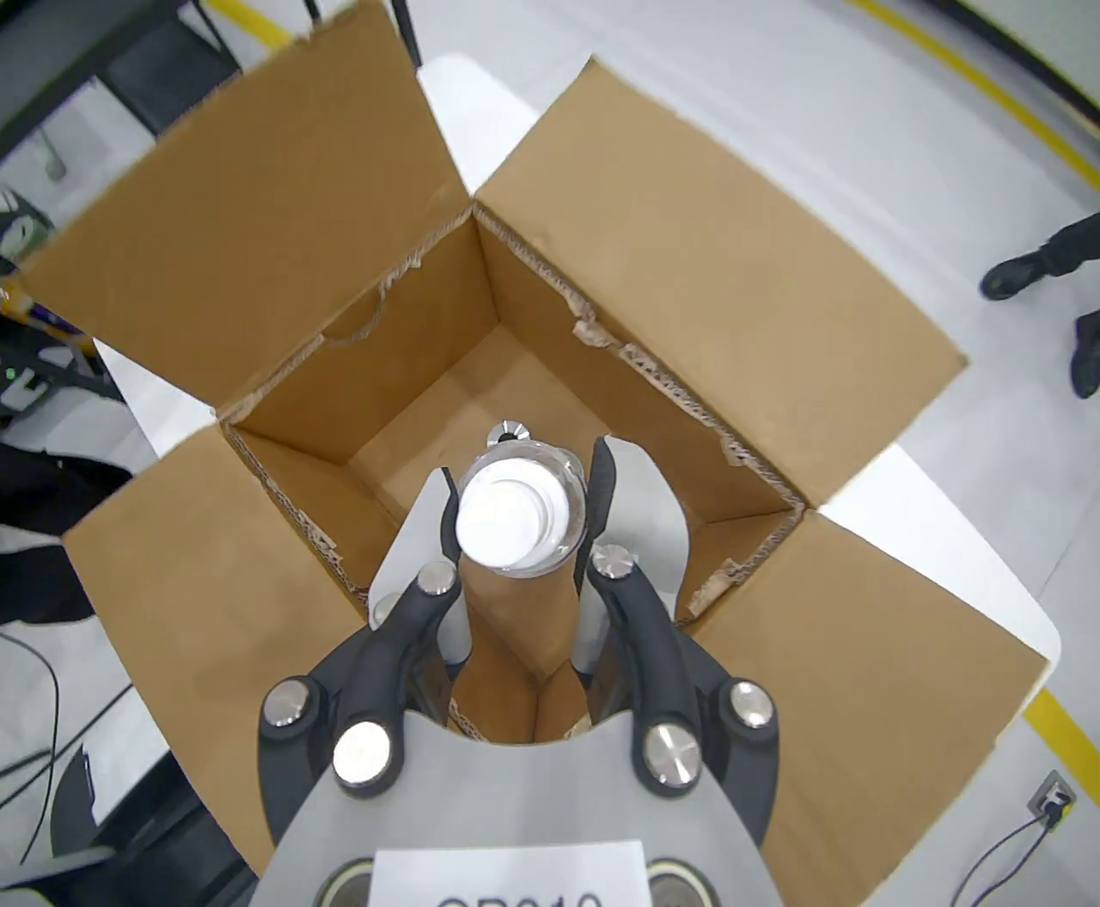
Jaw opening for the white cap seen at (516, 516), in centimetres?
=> Approximately 2.5 centimetres
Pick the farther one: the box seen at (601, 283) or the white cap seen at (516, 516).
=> The box
